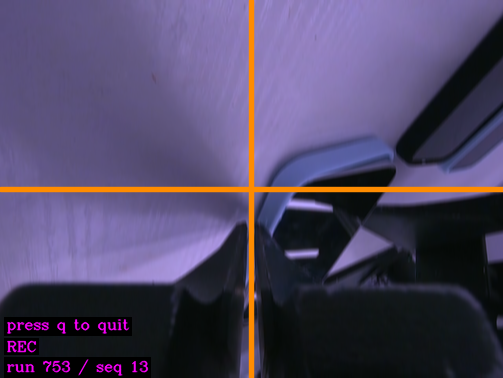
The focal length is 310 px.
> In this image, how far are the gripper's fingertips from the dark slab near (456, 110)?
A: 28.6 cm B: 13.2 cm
B
